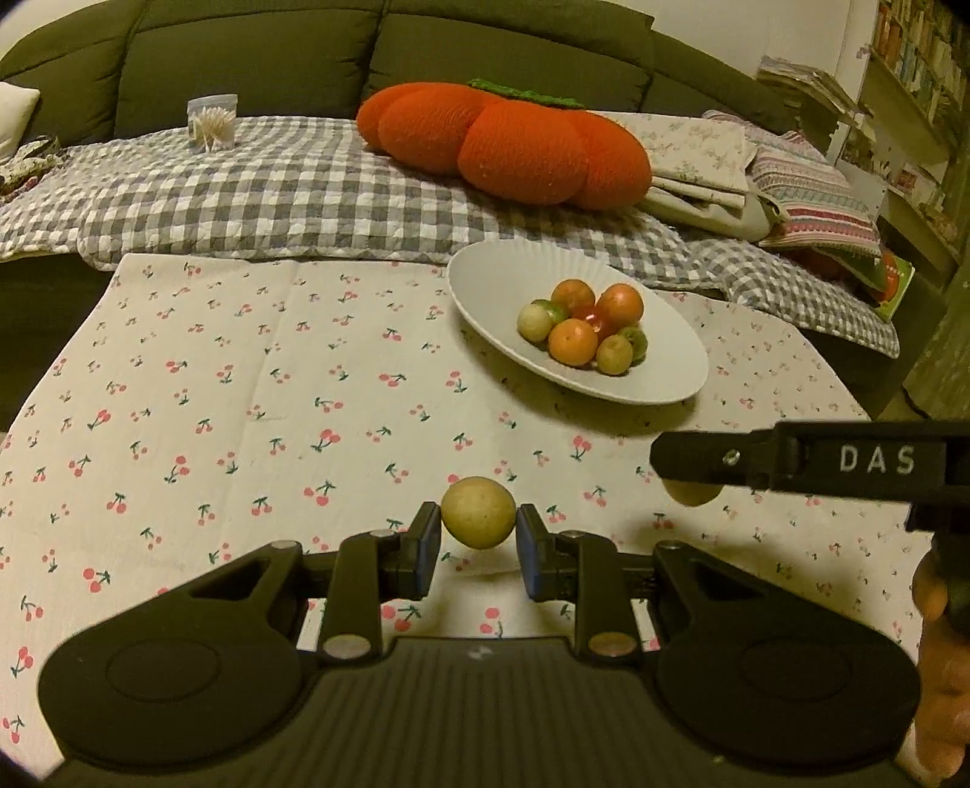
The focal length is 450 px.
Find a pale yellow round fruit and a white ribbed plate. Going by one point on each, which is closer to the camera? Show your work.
Pale yellow round fruit: at (478, 513), depth ≈ 14.6 cm
White ribbed plate: at (661, 376), depth ≈ 30.4 cm
Compare the depths: 14.6 < 30.4
Answer: pale yellow round fruit
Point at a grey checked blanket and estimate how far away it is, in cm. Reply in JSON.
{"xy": [273, 188], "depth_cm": 35.7}
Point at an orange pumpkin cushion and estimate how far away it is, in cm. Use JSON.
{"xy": [510, 143], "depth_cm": 36.6}
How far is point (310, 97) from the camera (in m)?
0.668
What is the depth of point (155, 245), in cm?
32.3
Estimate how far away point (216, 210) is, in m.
0.336
